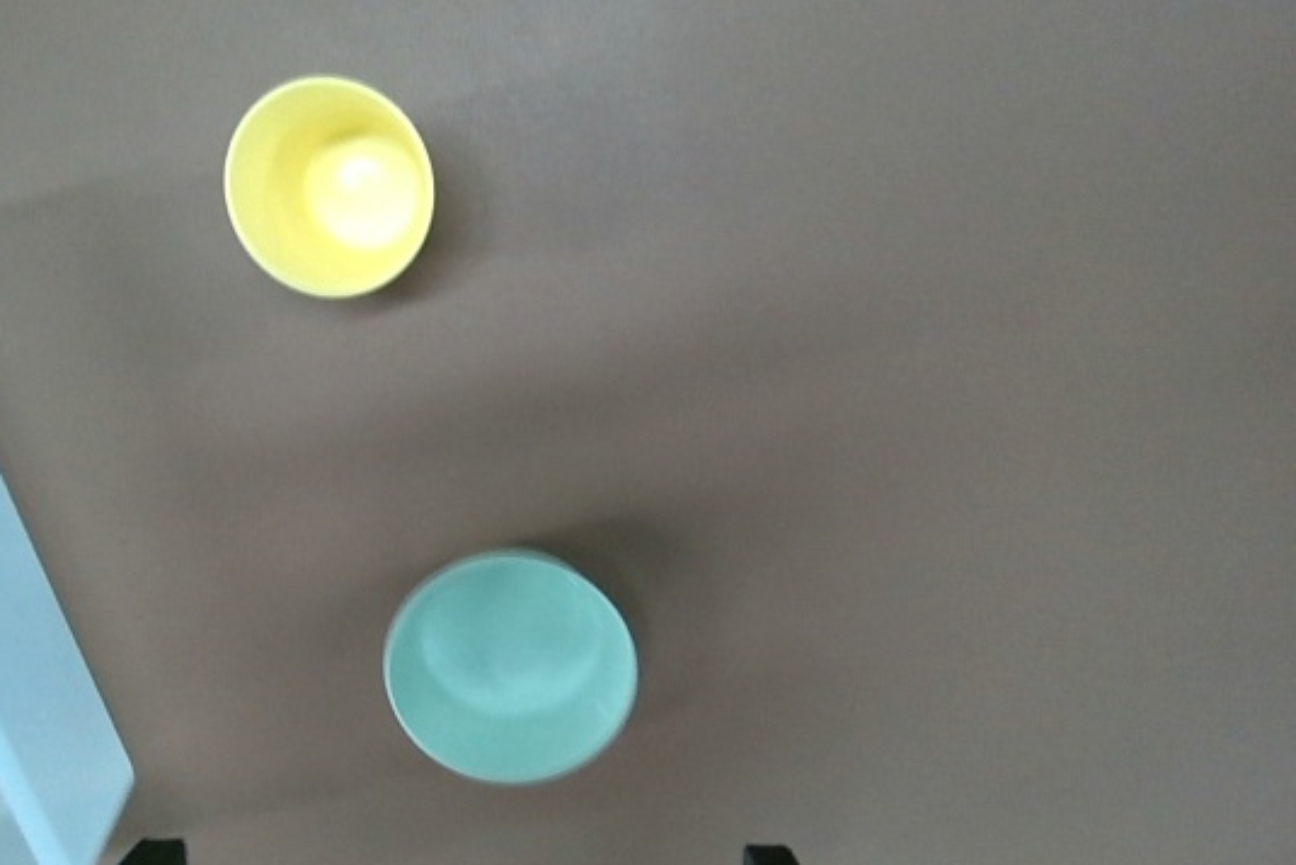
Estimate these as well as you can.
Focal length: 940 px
The bowl at pixel (514, 667) — how wide is it in reality?
12.8 centimetres
How far away from the viewer does the bowl at pixel (514, 667) sit?
50.6 centimetres
